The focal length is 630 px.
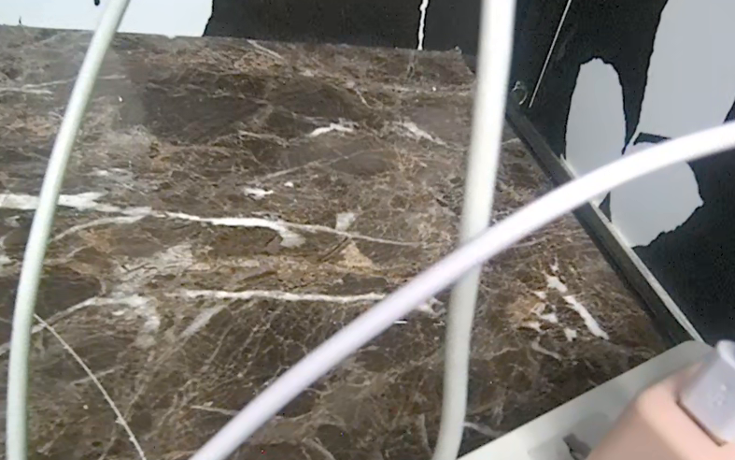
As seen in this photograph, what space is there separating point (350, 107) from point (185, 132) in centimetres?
9.7

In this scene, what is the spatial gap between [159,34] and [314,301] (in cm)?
24.6

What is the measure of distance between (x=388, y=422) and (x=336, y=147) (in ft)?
0.53

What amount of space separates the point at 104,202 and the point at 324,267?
0.10 meters

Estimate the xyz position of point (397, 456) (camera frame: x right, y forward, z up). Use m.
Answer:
(0.010, 0.200, -0.071)

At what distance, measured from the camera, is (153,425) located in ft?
0.64

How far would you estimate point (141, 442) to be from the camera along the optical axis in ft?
0.62

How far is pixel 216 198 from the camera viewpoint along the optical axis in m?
0.29

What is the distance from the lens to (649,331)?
270 millimetres

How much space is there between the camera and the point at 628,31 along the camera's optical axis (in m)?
0.42

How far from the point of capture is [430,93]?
405mm

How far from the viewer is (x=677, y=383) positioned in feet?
0.45

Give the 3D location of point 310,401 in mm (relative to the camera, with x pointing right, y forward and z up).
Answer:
(-20, 212, -56)

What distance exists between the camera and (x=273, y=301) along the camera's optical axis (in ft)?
0.80

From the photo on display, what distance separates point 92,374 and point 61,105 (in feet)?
0.54

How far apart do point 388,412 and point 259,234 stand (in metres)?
0.10

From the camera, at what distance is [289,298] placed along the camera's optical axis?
0.813 feet

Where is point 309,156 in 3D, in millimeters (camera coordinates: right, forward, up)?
(-29, 326, 32)
